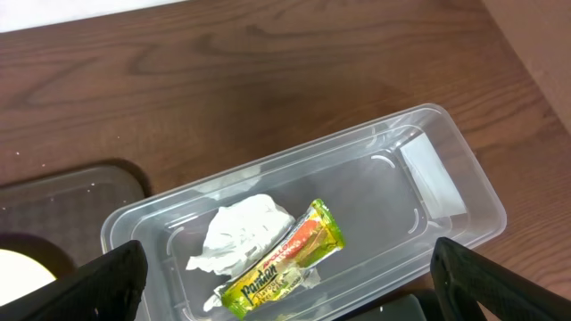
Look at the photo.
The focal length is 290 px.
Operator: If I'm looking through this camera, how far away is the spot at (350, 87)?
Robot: Looks like 15.3 inches.
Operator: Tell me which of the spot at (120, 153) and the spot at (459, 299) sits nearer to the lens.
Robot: The spot at (459, 299) is closest.
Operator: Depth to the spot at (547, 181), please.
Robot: Somewhere near 14.9 inches.
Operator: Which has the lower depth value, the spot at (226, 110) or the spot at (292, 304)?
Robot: Looks like the spot at (292, 304).
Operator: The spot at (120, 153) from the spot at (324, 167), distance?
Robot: It comes to 9.3 inches.
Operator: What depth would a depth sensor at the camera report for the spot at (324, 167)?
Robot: I'd estimate 13.5 inches.
